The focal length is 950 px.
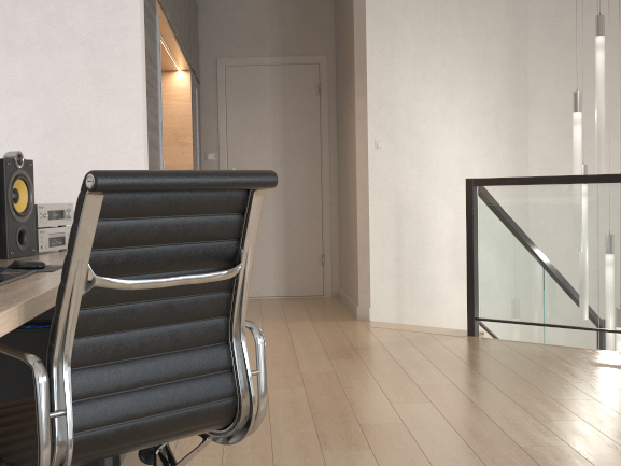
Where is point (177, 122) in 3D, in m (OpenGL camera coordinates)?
(-1.01, 0.84, -7.16)

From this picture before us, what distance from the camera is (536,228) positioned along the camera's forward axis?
19.2 feet

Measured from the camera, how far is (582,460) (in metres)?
3.37

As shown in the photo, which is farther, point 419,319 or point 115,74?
point 419,319

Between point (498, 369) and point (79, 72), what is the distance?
264 centimetres

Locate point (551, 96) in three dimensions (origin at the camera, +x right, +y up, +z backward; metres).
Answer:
(2.10, 1.19, -8.56)

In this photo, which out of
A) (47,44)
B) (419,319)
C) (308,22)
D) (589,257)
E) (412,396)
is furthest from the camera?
(308,22)

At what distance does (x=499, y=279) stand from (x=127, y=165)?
2969 millimetres

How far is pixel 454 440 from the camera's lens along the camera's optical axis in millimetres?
3625

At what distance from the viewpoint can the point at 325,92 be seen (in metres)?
8.43

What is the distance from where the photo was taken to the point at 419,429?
3790 mm

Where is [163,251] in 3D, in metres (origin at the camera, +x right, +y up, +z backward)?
(-0.29, -0.04, -1.84)

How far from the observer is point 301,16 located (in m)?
8.41

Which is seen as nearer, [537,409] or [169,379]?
[169,379]

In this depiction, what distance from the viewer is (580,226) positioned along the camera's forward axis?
18.6ft

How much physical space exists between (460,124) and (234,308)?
19.6 ft

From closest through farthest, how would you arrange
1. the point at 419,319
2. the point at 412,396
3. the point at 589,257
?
1. the point at 412,396
2. the point at 589,257
3. the point at 419,319

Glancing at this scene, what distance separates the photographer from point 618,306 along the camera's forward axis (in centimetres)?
555

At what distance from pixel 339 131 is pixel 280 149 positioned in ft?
1.89

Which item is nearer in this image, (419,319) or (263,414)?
(263,414)

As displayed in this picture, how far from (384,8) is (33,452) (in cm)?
565

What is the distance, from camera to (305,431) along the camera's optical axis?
12.4ft

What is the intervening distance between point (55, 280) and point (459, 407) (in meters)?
2.40
